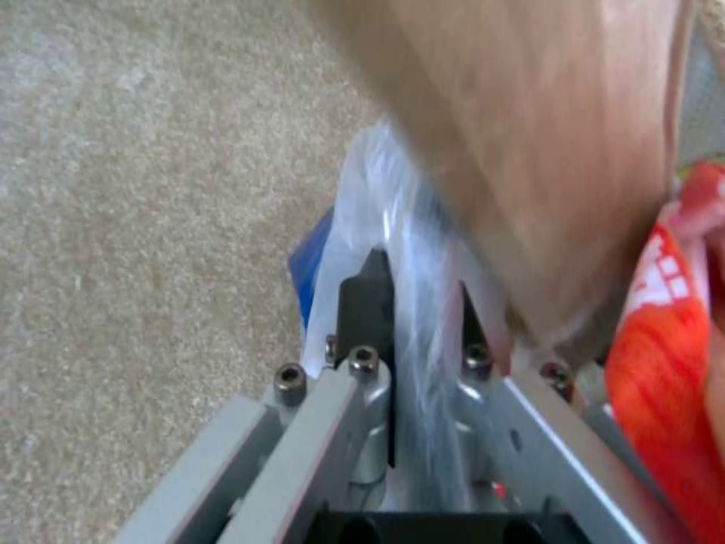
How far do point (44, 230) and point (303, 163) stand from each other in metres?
0.222

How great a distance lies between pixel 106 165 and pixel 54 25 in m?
0.116

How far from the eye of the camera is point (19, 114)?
0.304m

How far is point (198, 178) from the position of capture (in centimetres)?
34.3

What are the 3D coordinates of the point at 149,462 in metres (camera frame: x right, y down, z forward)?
(-0.158, 0.105, 0.274)

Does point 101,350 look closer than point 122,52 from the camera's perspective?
Yes

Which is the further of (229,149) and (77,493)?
(229,149)

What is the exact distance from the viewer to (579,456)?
71 mm

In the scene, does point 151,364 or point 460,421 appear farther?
point 151,364

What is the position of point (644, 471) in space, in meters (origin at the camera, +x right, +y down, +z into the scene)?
(0.054, 0.028, 0.070)

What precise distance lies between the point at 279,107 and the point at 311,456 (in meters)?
0.368

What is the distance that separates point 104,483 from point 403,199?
27.1 centimetres

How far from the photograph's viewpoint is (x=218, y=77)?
1.236ft

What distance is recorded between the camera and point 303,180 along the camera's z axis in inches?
14.97

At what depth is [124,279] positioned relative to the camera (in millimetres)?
300

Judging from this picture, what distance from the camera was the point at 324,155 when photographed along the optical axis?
39.7 cm

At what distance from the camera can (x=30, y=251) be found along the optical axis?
282 millimetres
